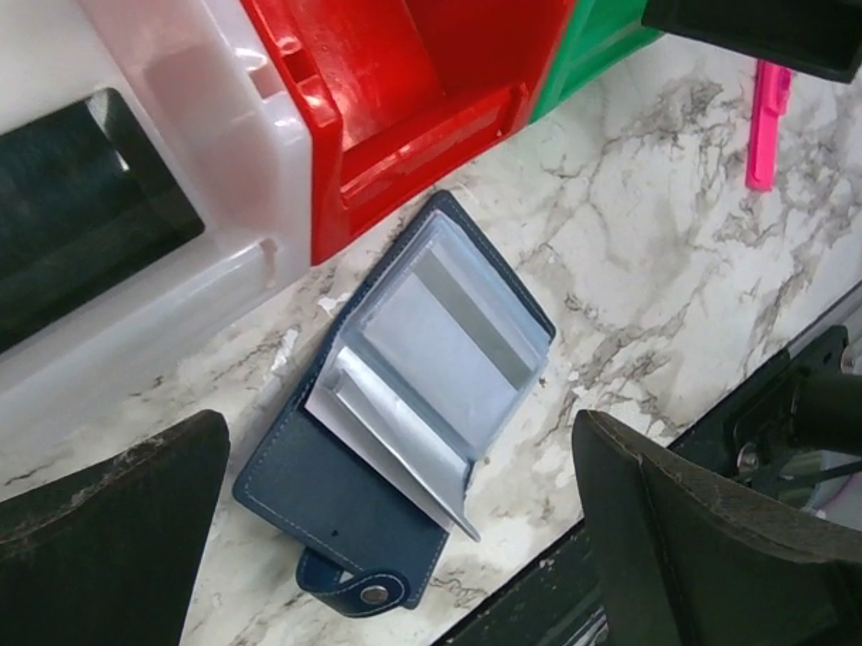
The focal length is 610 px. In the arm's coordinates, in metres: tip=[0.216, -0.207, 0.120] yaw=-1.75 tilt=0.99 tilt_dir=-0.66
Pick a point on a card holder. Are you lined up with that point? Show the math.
Card holder: pixel (423, 369)
Going straight down, the gripper lands at: (249, 387)
Gap right in the picture ≈ 0.073 m
Gap up in the picture ≈ 0.005 m
Picture right, in the arm's axes = (cos(yaw), sin(yaw)) = (cos(-1.75), sin(-1.75)) = (-0.178, -0.984)
Picture up, in the arm's axes = (-sin(yaw), cos(yaw)) = (0.984, -0.178)
Move = gap right * picture right + gap up * picture up = 0.073 * (-0.178, -0.984) + 0.005 * (0.984, -0.178) = (-0.008, -0.073) m
New position = tip + move = (0.216, -0.207) + (-0.008, -0.073) = (0.208, -0.280) m
Length of the move = sqrt((-0.008)^2 + (-0.073)^2) = 0.073 m
Lined up (within 0.02 m)? 0.073 >= 0.02, so no
